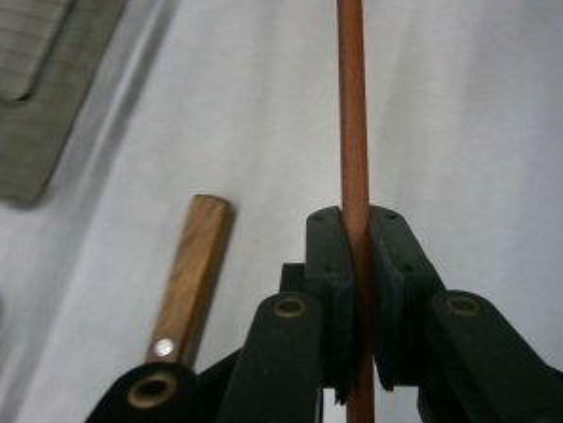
### Please tell me the depth of pixel (193, 191) as seen from the camera.
About 18.4 cm.

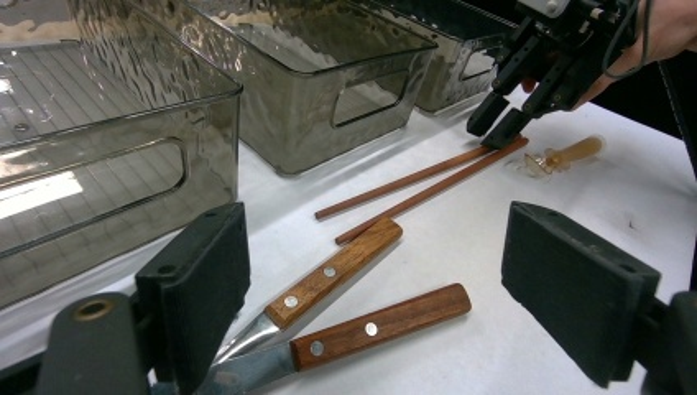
### Please tell me the depth of pixel (362, 79) as seen from the camera.
About 23.8 cm.

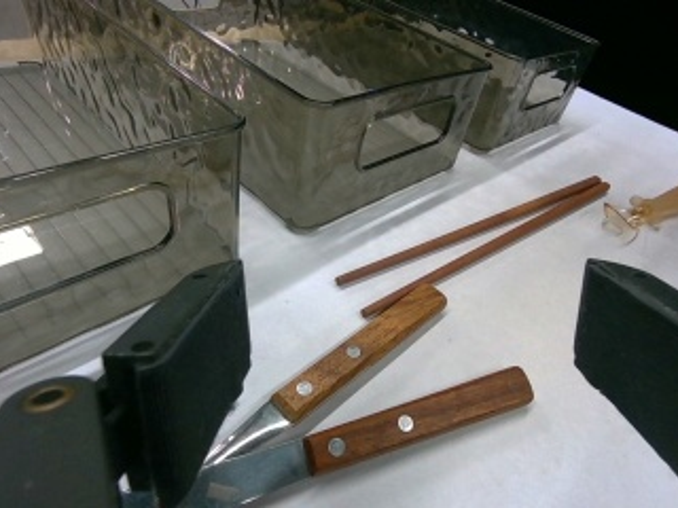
### Please tell me the depth of pixel (225, 331) as seen from the camera.
About 8.5 cm.

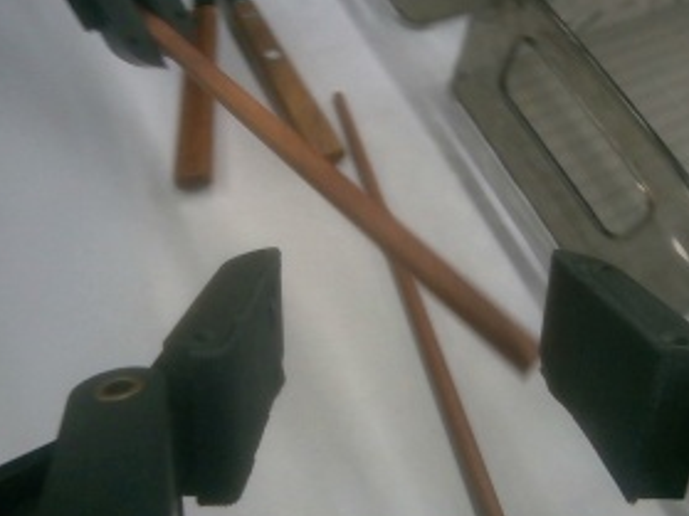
### Please tell me the depth of pixel (517, 213) as seen from the camera.
About 23.7 cm.

